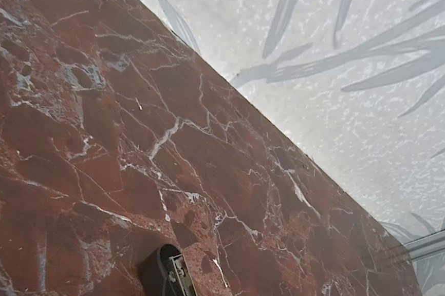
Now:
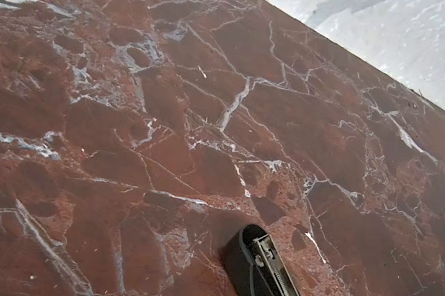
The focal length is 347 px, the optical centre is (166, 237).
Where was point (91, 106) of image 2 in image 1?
[31, 113]
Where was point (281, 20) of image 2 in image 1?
[210, 75]
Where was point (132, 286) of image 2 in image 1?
[52, 287]
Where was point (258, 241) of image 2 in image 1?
[172, 259]
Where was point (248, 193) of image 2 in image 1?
[168, 218]
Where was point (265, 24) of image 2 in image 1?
[196, 75]
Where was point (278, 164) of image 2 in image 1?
[196, 196]
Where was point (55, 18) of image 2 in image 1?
[4, 23]
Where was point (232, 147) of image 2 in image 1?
[158, 175]
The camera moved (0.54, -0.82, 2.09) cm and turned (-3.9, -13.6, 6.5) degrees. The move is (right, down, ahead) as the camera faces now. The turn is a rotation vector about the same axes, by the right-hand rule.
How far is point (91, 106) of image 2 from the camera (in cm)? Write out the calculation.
Same point in image 1: (31, 113)
Lens distortion: small, but non-square pixels can throw off triangulation
Estimated depth ≈ 23.8 cm
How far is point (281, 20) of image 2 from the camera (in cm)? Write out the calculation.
Same point in image 1: (210, 75)
Lens distortion: small, but non-square pixels can throw off triangulation
Estimated depth ≈ 39.5 cm
